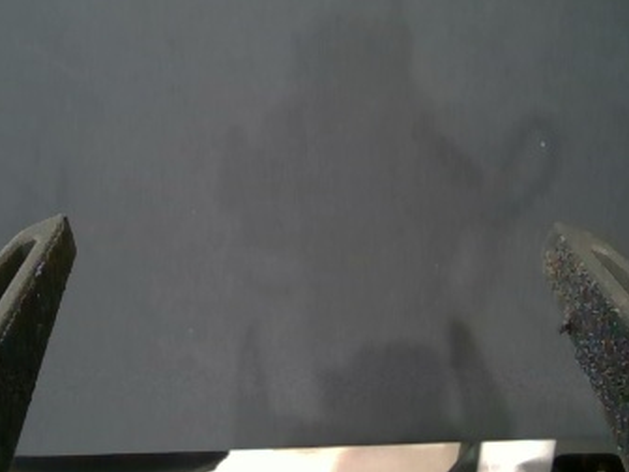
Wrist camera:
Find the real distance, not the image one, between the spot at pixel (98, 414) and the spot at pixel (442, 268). 7.8 inches.
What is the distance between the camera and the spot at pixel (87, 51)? 13.6 inches.
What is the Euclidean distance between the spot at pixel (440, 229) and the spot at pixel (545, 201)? 2.0 inches.
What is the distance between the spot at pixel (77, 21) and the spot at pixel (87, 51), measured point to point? 0.8 inches.
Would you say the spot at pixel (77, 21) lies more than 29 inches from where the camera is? No.
